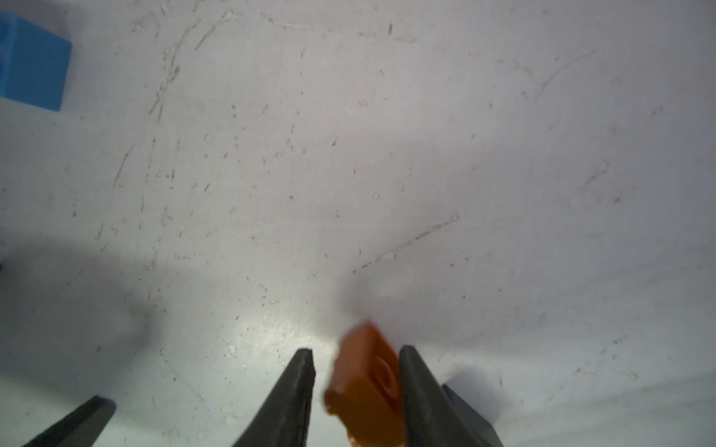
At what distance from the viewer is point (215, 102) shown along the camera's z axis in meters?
0.117

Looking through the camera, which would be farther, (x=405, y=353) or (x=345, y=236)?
(x=345, y=236)

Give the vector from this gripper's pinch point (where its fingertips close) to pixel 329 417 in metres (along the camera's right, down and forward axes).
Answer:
(-0.013, 0.043, 0.031)

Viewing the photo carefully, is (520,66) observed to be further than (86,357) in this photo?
No

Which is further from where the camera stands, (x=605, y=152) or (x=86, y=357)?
(x=86, y=357)

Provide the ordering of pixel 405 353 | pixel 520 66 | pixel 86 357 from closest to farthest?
pixel 405 353
pixel 520 66
pixel 86 357

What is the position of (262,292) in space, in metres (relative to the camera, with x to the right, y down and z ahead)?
(-0.045, 0.034, 0.123)

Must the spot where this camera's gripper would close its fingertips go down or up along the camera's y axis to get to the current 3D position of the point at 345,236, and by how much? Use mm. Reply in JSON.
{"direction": "up", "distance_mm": 43}

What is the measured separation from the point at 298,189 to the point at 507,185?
0.095 metres

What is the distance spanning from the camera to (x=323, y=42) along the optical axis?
112 millimetres

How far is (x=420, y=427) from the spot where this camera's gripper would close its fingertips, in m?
0.033

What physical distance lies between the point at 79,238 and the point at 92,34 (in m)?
0.091

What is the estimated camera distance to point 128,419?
132 millimetres

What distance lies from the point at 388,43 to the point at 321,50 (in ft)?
0.098

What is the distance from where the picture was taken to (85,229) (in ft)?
0.409

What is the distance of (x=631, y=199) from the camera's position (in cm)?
11.1

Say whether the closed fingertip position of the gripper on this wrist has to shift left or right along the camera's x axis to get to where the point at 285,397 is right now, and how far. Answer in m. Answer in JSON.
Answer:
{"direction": "left", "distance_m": 0.019}

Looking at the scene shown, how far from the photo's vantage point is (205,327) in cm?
12.6

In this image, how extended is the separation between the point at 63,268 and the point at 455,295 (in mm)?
195

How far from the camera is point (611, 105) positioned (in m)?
0.109

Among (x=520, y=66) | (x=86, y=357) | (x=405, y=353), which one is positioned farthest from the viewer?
(x=86, y=357)

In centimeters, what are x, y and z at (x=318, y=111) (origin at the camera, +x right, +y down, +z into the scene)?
(-1.6, -4.5, 11.5)

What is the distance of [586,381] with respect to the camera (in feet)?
0.388

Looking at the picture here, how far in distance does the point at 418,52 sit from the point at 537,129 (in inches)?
2.41

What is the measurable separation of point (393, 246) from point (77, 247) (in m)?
0.157

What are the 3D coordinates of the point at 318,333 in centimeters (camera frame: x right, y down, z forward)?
(-1.7, 5.3, 12.3)

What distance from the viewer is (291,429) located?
0.068 metres
